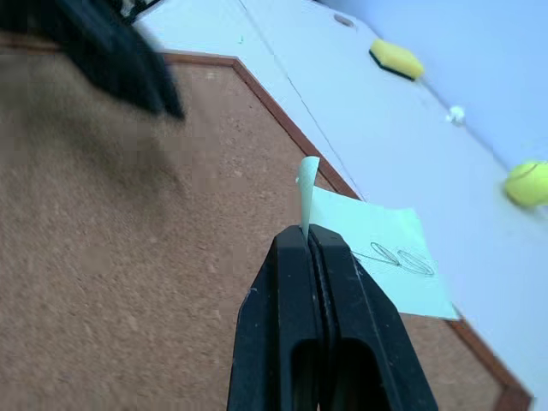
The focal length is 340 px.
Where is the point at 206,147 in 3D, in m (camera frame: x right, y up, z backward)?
(-0.047, 0.043, -0.248)

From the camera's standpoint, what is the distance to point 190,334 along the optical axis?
156 millimetres

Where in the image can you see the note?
(377,254)

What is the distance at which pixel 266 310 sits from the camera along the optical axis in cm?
6.6

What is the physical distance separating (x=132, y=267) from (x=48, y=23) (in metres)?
0.119

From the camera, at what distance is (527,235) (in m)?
0.416

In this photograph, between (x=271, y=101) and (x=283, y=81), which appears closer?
(x=271, y=101)

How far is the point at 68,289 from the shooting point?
0.476 ft

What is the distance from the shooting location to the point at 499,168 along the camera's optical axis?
1.762ft

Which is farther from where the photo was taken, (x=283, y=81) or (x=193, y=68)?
(x=283, y=81)

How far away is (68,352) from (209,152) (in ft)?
0.505

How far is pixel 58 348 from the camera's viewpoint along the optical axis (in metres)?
0.130

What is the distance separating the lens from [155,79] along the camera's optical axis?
15.1 cm

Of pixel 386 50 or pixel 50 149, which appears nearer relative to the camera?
pixel 50 149

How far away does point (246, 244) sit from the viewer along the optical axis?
20.5 cm

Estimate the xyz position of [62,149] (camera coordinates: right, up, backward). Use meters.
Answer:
(-0.120, 0.033, -0.191)

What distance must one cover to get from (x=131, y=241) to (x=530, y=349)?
31.2 cm

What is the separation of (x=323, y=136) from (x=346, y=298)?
1.005ft
